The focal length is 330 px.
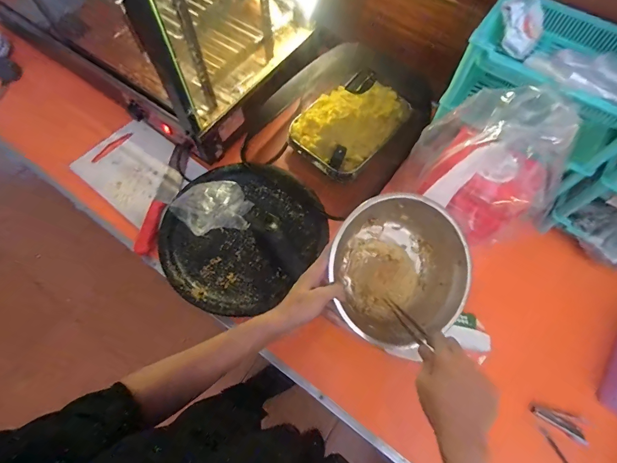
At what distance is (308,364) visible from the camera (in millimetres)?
841

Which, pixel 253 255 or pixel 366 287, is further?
pixel 253 255

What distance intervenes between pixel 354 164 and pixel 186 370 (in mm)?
575

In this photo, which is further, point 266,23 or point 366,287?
point 266,23

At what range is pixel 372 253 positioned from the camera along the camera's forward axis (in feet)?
1.903

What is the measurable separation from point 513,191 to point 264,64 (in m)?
0.614

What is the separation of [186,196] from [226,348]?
0.381m

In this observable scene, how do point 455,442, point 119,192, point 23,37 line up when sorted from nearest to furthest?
point 455,442 < point 119,192 < point 23,37

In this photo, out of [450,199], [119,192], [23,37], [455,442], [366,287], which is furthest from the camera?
[23,37]

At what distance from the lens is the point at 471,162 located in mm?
534

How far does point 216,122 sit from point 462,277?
586 millimetres

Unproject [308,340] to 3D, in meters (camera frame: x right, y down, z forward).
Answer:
(0.001, 0.279, 0.846)

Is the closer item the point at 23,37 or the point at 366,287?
the point at 366,287

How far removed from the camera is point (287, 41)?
32.58 inches

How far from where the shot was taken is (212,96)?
705 mm

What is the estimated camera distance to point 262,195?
0.755 m

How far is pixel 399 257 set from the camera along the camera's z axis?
1.906 feet

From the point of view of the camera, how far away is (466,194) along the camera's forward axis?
2.055ft

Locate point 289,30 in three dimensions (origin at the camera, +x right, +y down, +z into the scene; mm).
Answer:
(-48, -497, 818)

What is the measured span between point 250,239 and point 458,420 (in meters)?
0.490

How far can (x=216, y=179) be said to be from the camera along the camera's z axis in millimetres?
745

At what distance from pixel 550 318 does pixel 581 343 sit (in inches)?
3.04

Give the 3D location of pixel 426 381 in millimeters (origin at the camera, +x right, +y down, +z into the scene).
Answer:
(142, 179, 396)
